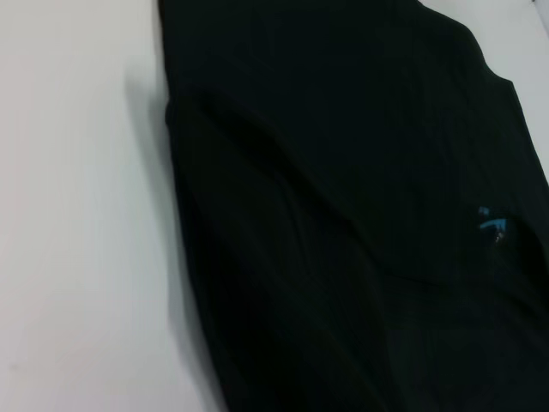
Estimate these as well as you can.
Determine the distance from the point at [32, 255] to the point at [105, 198]. Report lengths in inches. Leave out the unit. 1.4
Tell me if the point at [57, 111] is nearer to the camera than 20 in. Write 1 for yes and 0 for no. 1
How far is the point at [63, 130] from where the picture was taken? Report lengths in inches. Leave out the unit. 7.3
How far into the scene is the point at [105, 198], counting from the camera? Report lengths in inches. Leave out the unit. 7.3
I need the actual distance from the point at [57, 111] to the point at [63, 130], not the on-screen one. Report lengths in inches. Leave out the unit. 0.3
Camera distance of the point at [208, 75]? Report lengths in inches. Leave out the unit. 10.1
Give me the range from the camera to the point at [75, 270]. Report lengths in inches. Leave out the unit. 6.6
